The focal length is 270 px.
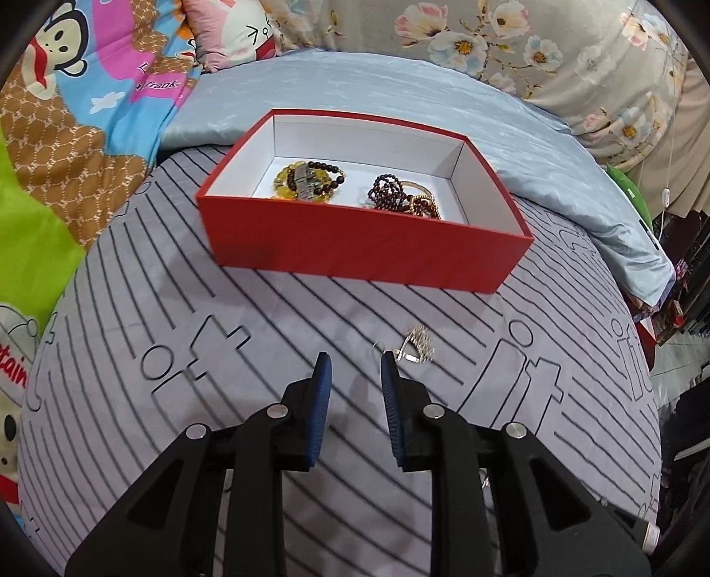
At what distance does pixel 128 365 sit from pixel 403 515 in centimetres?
19.7

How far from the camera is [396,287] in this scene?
202 mm

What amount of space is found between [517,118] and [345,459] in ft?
3.126

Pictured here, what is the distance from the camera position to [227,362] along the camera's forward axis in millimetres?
152

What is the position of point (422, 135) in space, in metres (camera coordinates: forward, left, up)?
(0.273, -0.078, 0.176)

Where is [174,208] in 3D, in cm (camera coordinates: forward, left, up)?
(22.5, 18.4, 8.1)

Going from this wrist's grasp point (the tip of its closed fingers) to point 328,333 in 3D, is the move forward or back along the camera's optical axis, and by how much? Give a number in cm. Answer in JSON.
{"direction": "forward", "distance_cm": 4.2}

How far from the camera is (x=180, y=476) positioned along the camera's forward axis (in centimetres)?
4.6

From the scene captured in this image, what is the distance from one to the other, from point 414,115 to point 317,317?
1.227ft

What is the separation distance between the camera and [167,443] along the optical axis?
0.372 ft

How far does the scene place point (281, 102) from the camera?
1.093 feet

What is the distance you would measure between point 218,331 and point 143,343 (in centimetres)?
6.0

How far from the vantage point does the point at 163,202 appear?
22.9 centimetres

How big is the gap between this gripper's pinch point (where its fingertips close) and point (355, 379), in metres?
0.034

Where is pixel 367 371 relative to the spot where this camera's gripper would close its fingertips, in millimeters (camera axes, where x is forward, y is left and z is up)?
(31, -8, -16)

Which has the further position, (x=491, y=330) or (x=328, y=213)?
(x=491, y=330)

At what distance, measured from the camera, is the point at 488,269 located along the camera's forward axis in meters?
0.186

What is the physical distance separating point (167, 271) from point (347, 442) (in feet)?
0.602

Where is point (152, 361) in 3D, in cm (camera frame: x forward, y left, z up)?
(14.0, 13.4, -4.9)

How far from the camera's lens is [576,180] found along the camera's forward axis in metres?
0.398

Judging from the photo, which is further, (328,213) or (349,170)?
(349,170)

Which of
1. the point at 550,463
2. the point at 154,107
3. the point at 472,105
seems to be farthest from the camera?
the point at 472,105

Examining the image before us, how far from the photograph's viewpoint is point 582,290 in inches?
9.25

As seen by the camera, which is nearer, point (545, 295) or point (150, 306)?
point (150, 306)

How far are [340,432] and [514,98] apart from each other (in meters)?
1.203

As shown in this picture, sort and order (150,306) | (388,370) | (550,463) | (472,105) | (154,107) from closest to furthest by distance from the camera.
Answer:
(550,463) < (388,370) < (150,306) < (154,107) < (472,105)

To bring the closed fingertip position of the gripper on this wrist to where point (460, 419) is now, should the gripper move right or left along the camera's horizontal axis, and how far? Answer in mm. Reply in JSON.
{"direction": "right", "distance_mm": 32}
